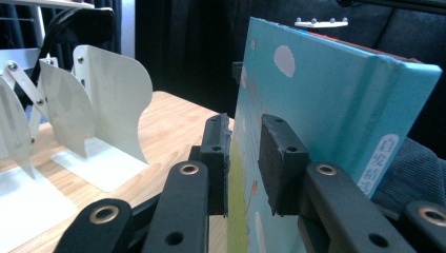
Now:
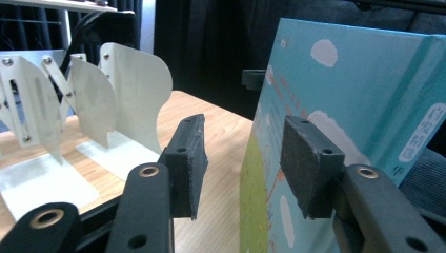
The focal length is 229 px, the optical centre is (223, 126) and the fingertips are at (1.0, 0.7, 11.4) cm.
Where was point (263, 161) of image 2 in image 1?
[242, 170]
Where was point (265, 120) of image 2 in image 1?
[242, 125]
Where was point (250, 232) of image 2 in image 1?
[234, 243]
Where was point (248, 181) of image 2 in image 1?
[232, 189]
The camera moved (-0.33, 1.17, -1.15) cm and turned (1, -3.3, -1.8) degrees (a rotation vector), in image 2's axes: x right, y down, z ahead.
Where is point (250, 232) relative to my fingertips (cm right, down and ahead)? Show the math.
In image 1: (234, 243)
Lens distortion: small
With the camera's turn undone = (234, 243) rotated by (-1, 3.3, 1.8) degrees = (244, 249)
Parallax in y = 249 − 232 = 17 px
Pixels from centre = 249 − 126 = 123 px
Depth = (focal length × move down − pixels from centre × move ahead) / parallax = (229 × 1.17 − 123 × (-1.15)) / 17 = (267.93 − (-141.45)) / 17 = 409.38 / 17 = 24.1 cm
Right of the camera = (x − centre x) × depth / focal length = (250 − 223) × 24.1 / 229 = 2.8 cm
Down from the camera = (y − centre y) × depth / focal length = (232 − 126) × 24.1 / 229 = 11.2 cm
Offset = (right, down, depth) − fingertips = (2.8, 11.2, 24.1) − (1.0, 0.7, 11.4) = (1.8, 10.5, 12.7) cm
Would closing now pinch that exact spot? no
